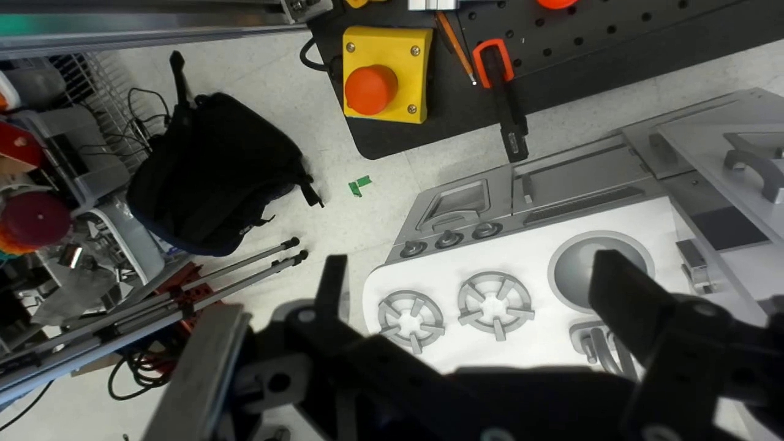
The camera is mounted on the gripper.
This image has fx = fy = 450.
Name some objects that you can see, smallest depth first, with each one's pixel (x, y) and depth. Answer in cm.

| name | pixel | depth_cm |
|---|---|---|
| orange black clamp | [492, 63] | 39.3 |
| white toy kitchen | [492, 267] | 82.5 |
| silver tripod | [21, 372] | 97.2 |
| black backpack | [211, 177] | 117.5 |
| clear plastic bin | [64, 133] | 127.2 |
| clear plastic bin | [136, 243] | 141.5 |

